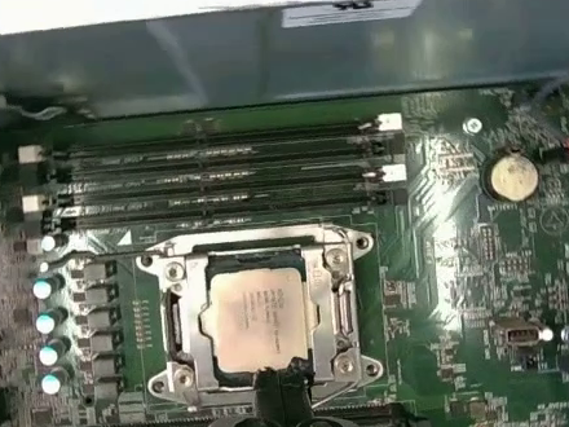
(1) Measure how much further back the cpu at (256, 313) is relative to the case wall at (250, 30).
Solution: Approximately 9.8cm.
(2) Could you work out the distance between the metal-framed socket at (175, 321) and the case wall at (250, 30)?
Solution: Approximately 14.1cm.
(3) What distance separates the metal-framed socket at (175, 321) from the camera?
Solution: Approximately 22.2cm.
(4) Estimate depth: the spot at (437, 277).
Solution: Approximately 23.2cm.
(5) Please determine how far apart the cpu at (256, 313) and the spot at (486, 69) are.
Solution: Approximately 13.3cm.
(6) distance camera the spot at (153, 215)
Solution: Approximately 22.3cm.
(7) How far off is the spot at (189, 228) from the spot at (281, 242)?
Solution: Approximately 4.1cm.
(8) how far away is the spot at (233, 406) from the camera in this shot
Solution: Approximately 22.8cm.
